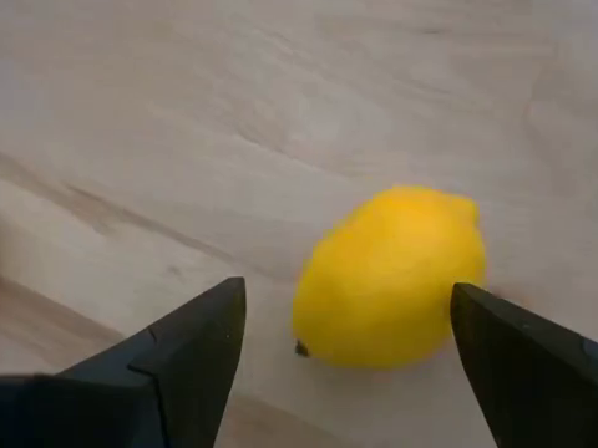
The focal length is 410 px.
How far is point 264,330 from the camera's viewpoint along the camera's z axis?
160 mm

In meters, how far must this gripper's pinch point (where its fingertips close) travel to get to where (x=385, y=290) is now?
0.009

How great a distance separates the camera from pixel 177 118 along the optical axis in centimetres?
17.4

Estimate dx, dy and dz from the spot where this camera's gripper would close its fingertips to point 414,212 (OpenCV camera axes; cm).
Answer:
(1.8, -2.2, 0.7)

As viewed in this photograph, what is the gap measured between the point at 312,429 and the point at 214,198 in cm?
9.9

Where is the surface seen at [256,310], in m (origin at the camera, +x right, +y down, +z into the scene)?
(-0.017, 0.034, 0.162)

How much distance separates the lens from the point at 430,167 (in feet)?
0.52

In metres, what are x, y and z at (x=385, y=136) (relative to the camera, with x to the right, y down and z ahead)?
(0.035, -0.035, 0.162)

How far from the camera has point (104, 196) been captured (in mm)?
175

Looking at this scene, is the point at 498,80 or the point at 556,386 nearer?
the point at 556,386

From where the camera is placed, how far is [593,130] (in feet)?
0.50

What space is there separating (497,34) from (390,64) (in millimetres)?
45

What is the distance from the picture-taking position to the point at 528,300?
14.8 centimetres

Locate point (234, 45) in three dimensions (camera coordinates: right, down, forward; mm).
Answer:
(-27, -77, 175)

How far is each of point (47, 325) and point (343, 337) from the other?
132 millimetres

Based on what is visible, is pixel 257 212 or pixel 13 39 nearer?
pixel 257 212

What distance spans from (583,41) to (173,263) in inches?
7.39

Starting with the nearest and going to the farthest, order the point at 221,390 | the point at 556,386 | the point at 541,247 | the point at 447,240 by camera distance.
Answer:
1. the point at 556,386
2. the point at 221,390
3. the point at 447,240
4. the point at 541,247

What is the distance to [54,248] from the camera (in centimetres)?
17.6

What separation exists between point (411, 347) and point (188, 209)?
0.342 feet

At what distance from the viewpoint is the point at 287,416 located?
156mm

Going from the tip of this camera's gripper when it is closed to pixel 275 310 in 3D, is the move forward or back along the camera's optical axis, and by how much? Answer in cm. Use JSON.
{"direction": "forward", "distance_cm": 5.2}

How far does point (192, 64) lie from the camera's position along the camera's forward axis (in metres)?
0.18

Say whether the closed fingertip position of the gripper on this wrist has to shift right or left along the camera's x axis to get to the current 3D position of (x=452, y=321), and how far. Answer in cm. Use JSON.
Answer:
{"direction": "right", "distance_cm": 2.5}

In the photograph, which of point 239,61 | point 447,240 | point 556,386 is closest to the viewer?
point 556,386

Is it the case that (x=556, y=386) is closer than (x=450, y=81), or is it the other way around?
(x=556, y=386)

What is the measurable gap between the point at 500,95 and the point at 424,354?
107mm
